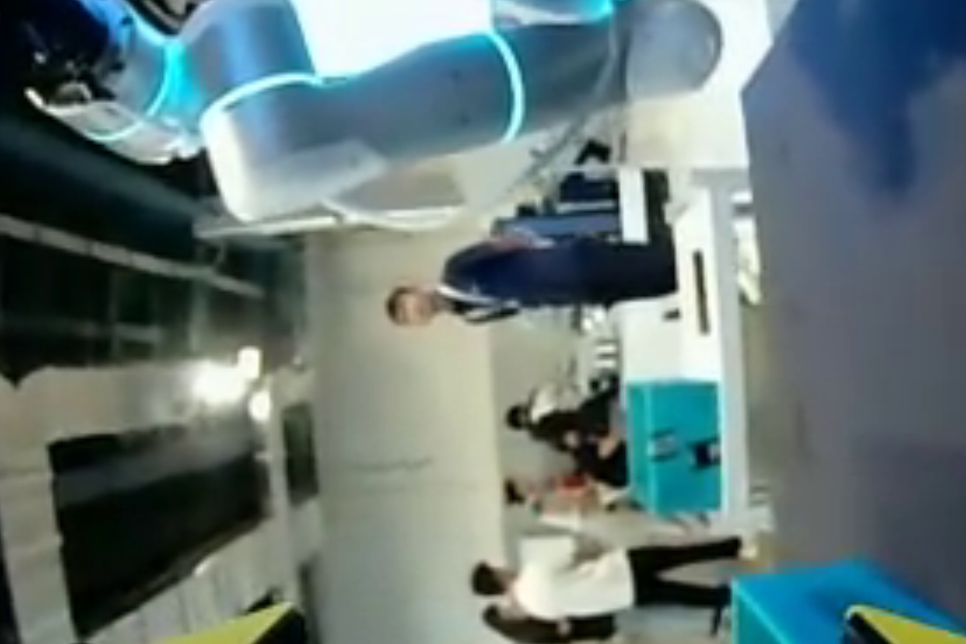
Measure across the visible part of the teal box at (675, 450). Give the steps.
Actual size ≈ 28.2 cm
Opposite edges: (675, 383), (675, 512)
Apparent size = 512 - 383 = 129 px
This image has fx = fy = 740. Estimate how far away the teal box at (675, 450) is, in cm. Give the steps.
Distance = focal length × actual size / apparent size = 740 × 28.2 / 129 = 161.8 cm
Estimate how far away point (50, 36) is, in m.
0.327
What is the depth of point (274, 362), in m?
7.118
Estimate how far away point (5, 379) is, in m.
3.781
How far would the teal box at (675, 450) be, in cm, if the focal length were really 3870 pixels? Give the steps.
Distance = focal length × actual size / apparent size = 3870 × 28.2 / 129 = 846.0 cm
